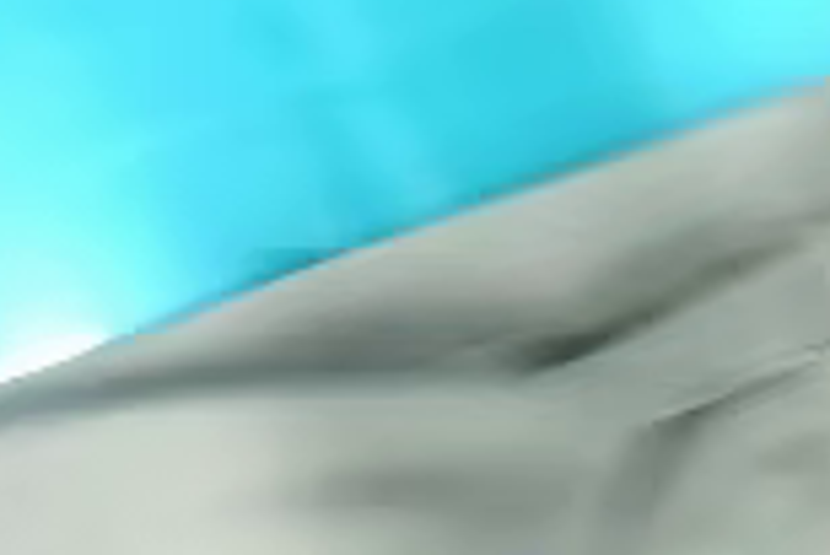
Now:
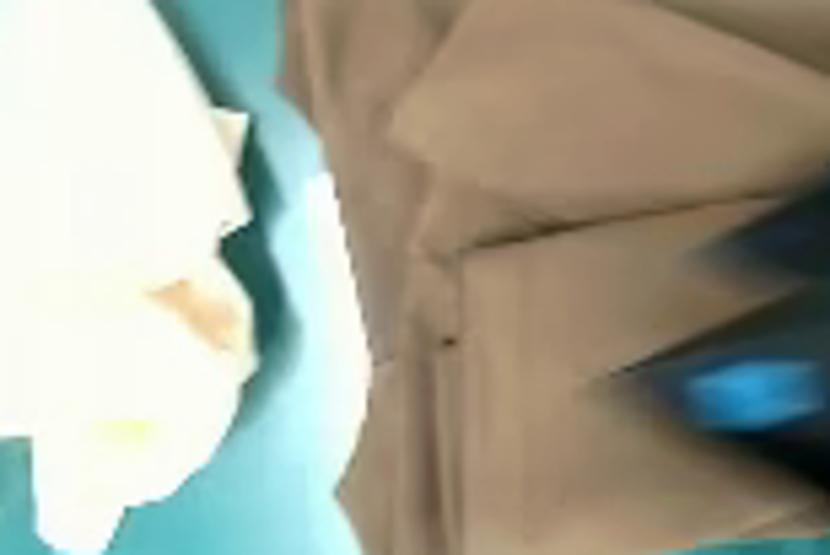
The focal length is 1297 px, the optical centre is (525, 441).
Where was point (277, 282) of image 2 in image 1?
out of view
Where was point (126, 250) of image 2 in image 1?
out of view
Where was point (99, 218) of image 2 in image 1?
out of view
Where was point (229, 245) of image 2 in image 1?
out of view
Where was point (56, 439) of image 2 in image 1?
out of view
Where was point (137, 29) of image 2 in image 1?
out of view
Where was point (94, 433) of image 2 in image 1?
out of view
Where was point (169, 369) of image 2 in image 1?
out of view
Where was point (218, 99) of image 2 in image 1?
out of view
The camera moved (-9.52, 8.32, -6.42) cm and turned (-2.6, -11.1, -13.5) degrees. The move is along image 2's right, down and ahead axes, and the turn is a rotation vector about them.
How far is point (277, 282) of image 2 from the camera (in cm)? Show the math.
In image 1: out of view, so can't triangulate
Depth: about 47.6 cm
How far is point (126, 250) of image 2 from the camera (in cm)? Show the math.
In image 1: out of view, so can't triangulate
Depth: about 42.2 cm
